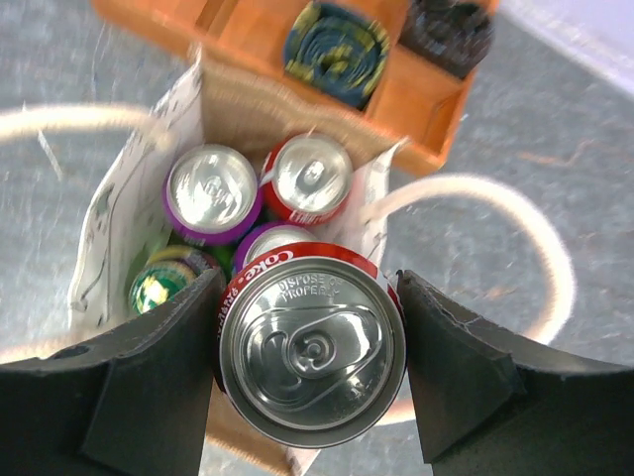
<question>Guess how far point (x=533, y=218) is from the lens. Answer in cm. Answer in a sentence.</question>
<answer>From the lens, point (x=533, y=218) is about 44.7 cm away.</answer>
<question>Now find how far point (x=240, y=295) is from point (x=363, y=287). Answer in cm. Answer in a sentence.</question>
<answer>The real-world distance between point (x=363, y=287) and point (x=240, y=295) is approximately 3.6 cm.</answer>
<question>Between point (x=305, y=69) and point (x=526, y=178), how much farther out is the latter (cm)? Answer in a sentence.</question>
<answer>Relative to point (x=305, y=69), point (x=526, y=178) is further back by 13.7 cm.</answer>
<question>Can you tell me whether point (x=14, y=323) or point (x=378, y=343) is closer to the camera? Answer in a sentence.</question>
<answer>Of the two, point (x=14, y=323) and point (x=378, y=343), the one nearest the camera is point (x=378, y=343).</answer>
